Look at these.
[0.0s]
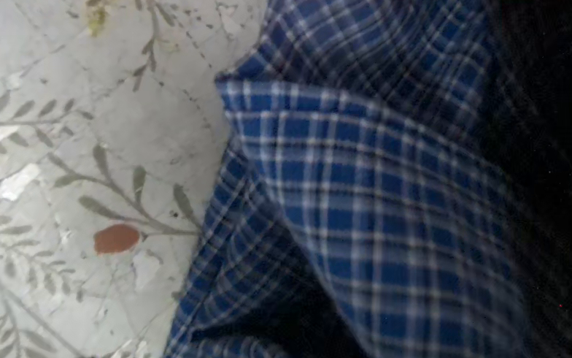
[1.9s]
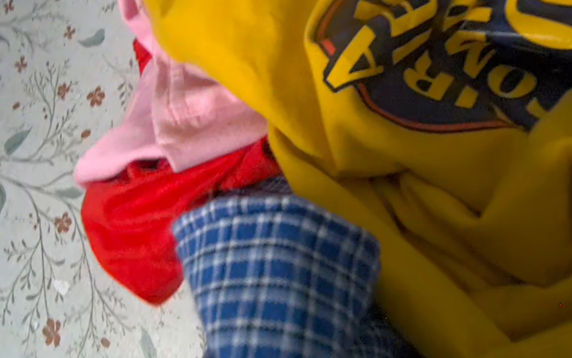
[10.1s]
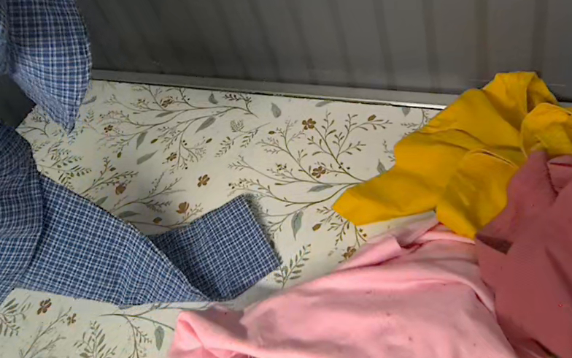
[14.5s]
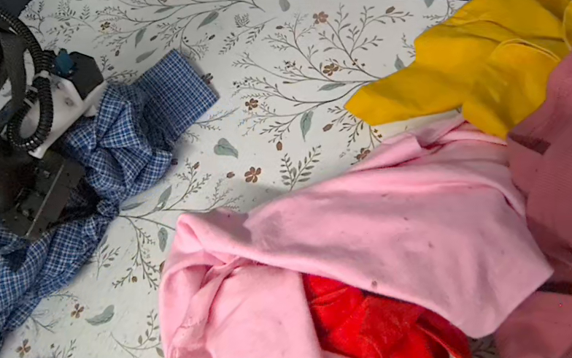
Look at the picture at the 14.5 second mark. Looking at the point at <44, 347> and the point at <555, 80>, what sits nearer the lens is the point at <555, 80>.
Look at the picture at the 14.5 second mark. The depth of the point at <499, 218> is 29.8 cm.
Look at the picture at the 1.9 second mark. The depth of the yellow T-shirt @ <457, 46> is 16.9 cm.
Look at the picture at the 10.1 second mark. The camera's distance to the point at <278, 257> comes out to 51.8 cm.
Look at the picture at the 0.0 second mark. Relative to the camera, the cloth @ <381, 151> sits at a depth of 9.1 cm.
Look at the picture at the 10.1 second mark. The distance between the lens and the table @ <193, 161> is 63.8 cm.
